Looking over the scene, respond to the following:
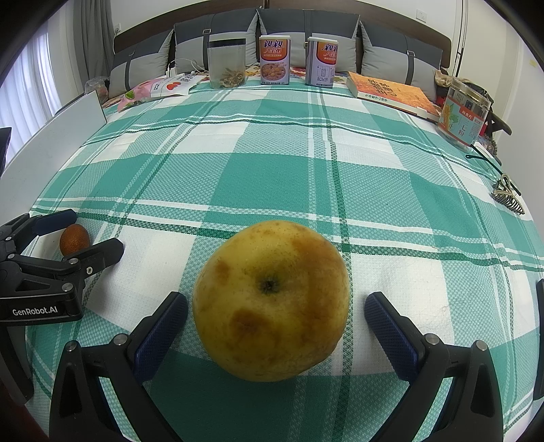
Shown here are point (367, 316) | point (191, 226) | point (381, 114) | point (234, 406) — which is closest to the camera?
point (234, 406)

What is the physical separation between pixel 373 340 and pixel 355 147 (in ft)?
0.626

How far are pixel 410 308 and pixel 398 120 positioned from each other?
0.321 m

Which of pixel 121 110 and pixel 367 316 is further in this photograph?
pixel 121 110

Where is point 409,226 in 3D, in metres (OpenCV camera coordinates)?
(0.104, -0.005, 0.138)

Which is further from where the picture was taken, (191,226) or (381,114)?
(381,114)

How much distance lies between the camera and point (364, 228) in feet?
0.453

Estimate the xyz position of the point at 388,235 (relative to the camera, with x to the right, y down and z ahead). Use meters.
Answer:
(0.081, 0.002, 0.134)

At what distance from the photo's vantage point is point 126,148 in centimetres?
22.2

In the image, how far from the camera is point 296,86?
1.157ft

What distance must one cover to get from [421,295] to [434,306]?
0.53 inches

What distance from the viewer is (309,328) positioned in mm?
58

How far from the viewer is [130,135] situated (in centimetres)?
25.0

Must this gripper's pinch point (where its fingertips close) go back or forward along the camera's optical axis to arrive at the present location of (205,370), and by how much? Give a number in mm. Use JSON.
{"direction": "back", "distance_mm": 44}

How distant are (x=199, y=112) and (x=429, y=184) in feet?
1.079

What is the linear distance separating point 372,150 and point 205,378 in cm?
24.8

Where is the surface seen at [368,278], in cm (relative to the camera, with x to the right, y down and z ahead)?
(5.7, 2.8, 11.6)

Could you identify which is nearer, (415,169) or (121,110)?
(415,169)

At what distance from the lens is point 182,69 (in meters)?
0.870

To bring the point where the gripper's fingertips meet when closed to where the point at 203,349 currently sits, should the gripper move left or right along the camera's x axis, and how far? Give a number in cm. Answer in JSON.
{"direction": "left", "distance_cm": 3.8}

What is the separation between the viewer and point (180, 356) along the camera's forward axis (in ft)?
0.289

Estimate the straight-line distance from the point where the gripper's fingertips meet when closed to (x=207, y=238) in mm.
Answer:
56

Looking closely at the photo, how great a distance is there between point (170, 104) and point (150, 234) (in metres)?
0.338

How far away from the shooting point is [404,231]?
0.136 meters

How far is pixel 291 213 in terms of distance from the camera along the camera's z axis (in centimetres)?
14.5

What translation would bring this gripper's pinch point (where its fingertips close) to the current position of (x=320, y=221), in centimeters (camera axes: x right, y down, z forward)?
(3.1, -4.5, 1.3)

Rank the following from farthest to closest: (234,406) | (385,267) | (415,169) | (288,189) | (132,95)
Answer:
(132,95) → (415,169) → (288,189) → (385,267) → (234,406)
